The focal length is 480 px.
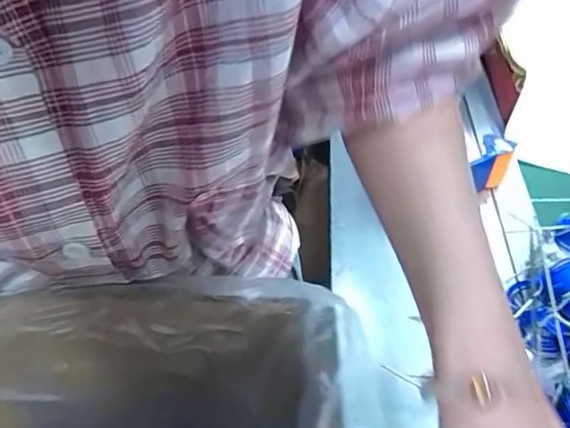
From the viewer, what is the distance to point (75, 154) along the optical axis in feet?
0.692

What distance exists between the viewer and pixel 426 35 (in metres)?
0.274

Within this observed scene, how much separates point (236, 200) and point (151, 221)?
47mm

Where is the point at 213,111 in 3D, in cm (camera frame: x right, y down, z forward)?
(-3.2, -4.3, 21.3)

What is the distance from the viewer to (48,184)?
209 millimetres

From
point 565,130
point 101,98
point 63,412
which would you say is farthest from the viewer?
point 565,130

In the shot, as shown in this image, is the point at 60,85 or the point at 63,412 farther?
the point at 63,412

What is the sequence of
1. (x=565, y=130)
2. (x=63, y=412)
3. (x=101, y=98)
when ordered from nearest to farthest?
(x=101, y=98), (x=63, y=412), (x=565, y=130)

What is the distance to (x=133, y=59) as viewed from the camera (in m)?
0.191

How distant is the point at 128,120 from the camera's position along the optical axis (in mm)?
205

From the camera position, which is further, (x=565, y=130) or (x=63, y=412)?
(x=565, y=130)

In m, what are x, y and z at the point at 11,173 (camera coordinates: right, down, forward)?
(-0.116, -0.016, 0.200)

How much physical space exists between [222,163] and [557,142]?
2.955 feet

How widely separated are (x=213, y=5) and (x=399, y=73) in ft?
0.393

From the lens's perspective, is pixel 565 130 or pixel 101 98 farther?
pixel 565 130

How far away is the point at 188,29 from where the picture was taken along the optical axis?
211 millimetres

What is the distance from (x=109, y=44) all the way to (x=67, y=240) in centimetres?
9.3

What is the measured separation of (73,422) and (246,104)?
1.330 ft

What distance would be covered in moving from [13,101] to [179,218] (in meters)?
0.088

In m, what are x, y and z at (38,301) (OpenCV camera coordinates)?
(-0.154, 0.055, 0.288)

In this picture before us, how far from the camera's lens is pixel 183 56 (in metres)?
0.215

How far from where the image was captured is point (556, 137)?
0.959 metres

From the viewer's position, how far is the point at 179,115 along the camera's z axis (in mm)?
228
